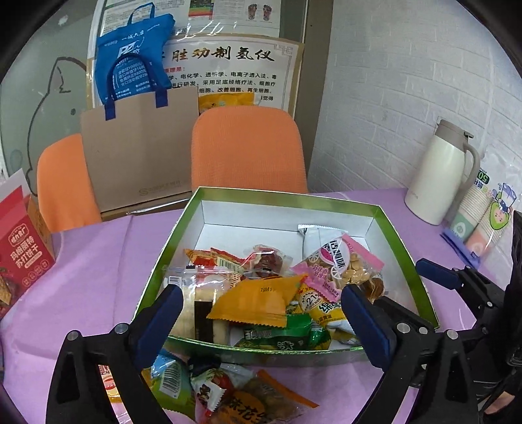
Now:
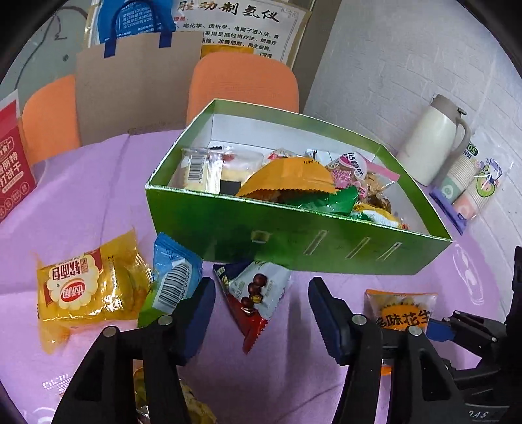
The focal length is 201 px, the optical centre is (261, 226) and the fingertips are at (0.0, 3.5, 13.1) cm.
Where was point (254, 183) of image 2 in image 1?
[218, 309]
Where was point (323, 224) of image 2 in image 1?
[272, 356]
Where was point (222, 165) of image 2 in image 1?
[195, 287]
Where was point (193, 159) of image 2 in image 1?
[171, 281]
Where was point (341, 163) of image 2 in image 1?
[320, 258]
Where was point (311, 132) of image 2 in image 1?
[302, 209]
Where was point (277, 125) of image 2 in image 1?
[267, 207]
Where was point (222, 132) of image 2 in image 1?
[214, 216]
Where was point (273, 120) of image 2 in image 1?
[262, 202]
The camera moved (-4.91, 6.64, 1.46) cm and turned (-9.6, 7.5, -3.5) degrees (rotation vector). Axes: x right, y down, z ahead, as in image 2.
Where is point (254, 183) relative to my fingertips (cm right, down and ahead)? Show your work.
In image 1: (218, 309)
Lens distortion: small
Without the rotation = (218, 309) rotated by (9.6, -7.5, 3.5) degrees = (189, 271)
Shift in y = 271 − 183 = 88 px
Pixels from centre = 271 − 226 = 45 px
Depth = (focal length × move down − pixels from centre × move ahead) ÷ shift = (201 × 6.64 − 45 × 1.46) ÷ 88 = (1334.64 − 65.7) ÷ 88 = 1268.94 ÷ 88 = 14.4 cm
Right of the camera = (x − centre x) × depth ÷ focal length = (254 − 261) × 14.4 ÷ 201 = -0.5 cm
Down from the camera = (y − centre y) × depth ÷ focal length = (183 − 226) × 14.4 ÷ 201 = -3.1 cm
From the fingertips = (right, down, depth) − fingertips = (-0.5, -3.1, 14.4) − (0.0, 3.5, 13.1) = (-0.5, -6.6, 1.3) cm
Between the fingers? no
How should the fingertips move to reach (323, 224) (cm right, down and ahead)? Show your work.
In image 1: (272, 356)
Lens distortion: too large to triangulate
Depth ≈ 11.6 cm
Right of the camera = (x − centre x) × depth ÷ focal length = (323 − 261) × 11.6 ÷ 201 = 3.6 cm
Down from the camera = (y − centre y) × depth ÷ focal length = (224 − 226) × 11.6 ÷ 201 = -0.1 cm
From the fingertips = (right, down, depth) − fingertips = (3.6, -0.1, 11.6) − (0.0, 3.5, 13.1) = (3.6, -3.6, -1.5) cm
Between the fingers? no
